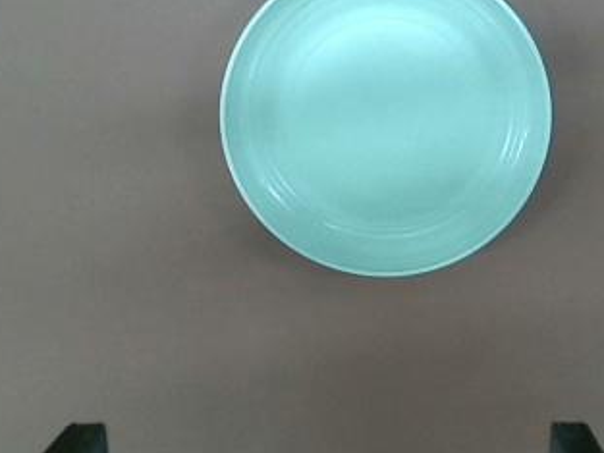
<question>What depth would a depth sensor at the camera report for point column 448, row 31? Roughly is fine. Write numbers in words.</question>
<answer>four hundred thirty-six millimetres</answer>
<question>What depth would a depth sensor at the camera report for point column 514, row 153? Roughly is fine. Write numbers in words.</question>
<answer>four hundred forty-eight millimetres</answer>
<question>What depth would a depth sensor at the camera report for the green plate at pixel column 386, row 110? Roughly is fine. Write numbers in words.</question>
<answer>four hundred fifty-seven millimetres</answer>
